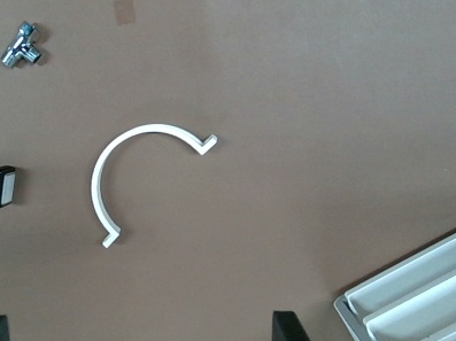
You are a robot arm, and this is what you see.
The lateral correction needed for the curved white plastic strip is to the right.
The up/down offset of the curved white plastic strip from the tool axis, in the tool frame, is 4 centimetres up.
Only counting the approach direction, the curved white plastic strip is forward of the fingertip plane by 39 centimetres.
